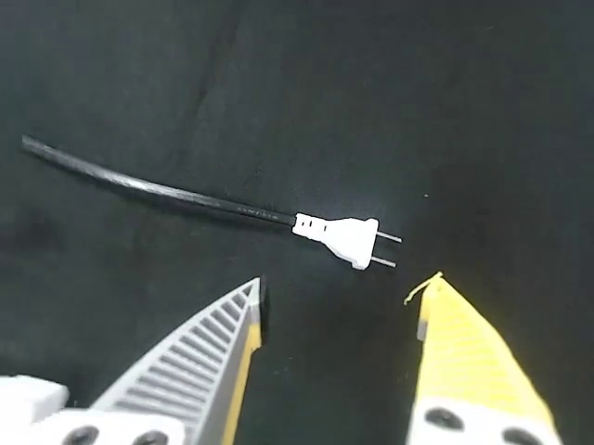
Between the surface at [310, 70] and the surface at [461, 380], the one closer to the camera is the surface at [461, 380].
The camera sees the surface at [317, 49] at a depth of 8.5 inches.
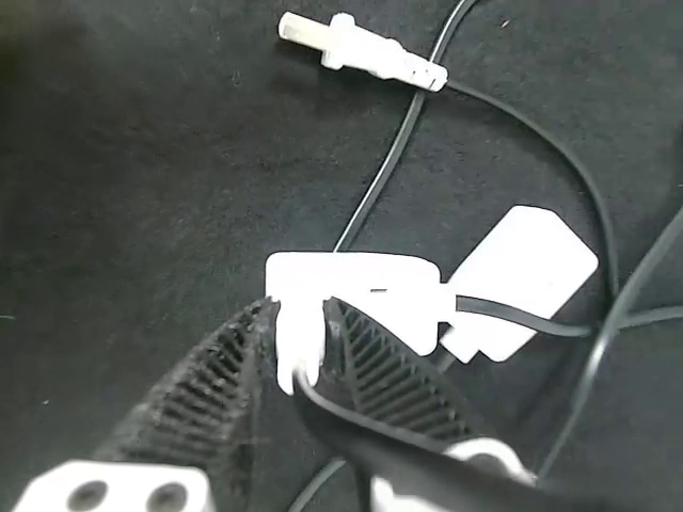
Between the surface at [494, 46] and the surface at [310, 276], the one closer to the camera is the surface at [310, 276].
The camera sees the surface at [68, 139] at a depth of 5.9 inches.
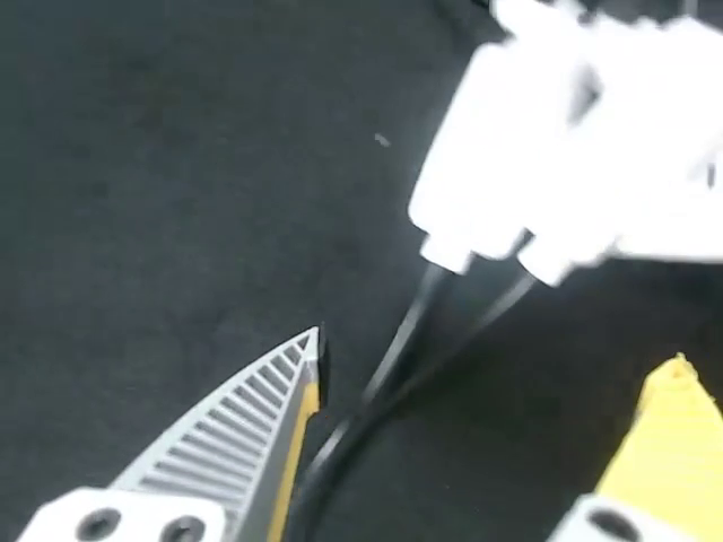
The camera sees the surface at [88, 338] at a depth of 6.3 inches.
